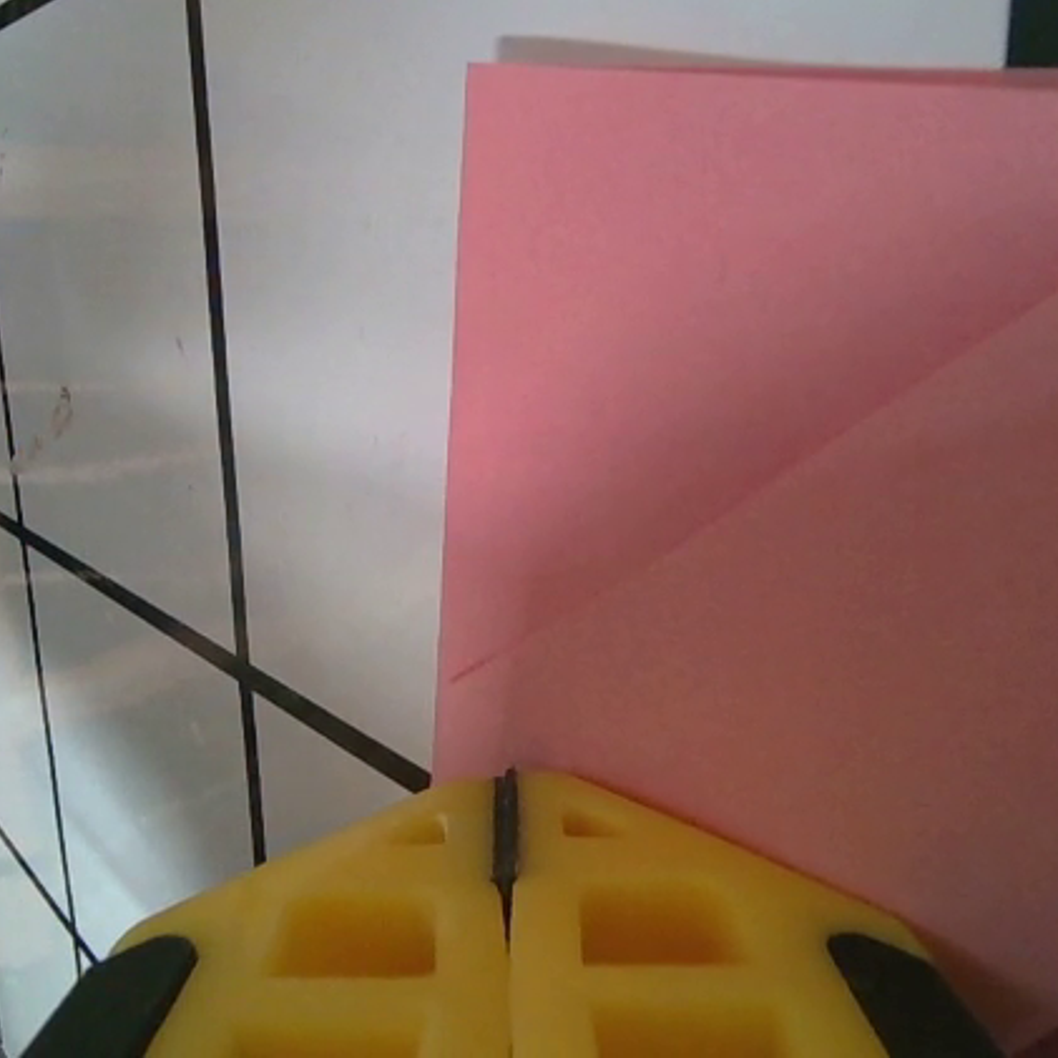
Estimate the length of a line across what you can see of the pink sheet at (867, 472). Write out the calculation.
True size ≈ 5.4 cm
Endpoints: (862, 895), (873, 76)
Size in pixels = √((873 - 862)² + (895 - 76)²) = 819 px
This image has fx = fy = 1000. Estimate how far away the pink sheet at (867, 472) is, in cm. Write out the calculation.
Depth = focal length × true size / size in pixels = 1000 × 5.4 / 819 = 6.6 cm
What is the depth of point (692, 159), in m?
0.070
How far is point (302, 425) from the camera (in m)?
0.119
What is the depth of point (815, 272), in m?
0.065
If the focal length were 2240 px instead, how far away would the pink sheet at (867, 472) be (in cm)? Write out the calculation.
Depth = focal length × true size / size in pixels = 2240 × 5.4 / 819 = 14.8 cm
